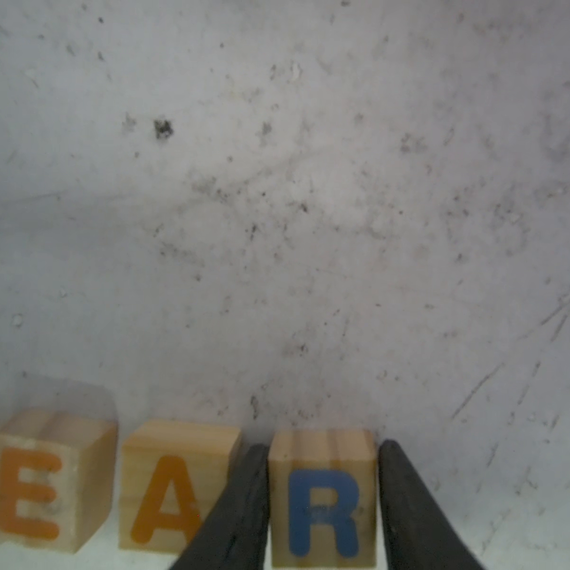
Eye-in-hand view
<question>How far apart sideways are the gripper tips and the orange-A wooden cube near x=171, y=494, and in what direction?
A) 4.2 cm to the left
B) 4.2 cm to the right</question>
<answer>A</answer>
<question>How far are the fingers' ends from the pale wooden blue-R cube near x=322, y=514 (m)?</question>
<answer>0.014 m</answer>
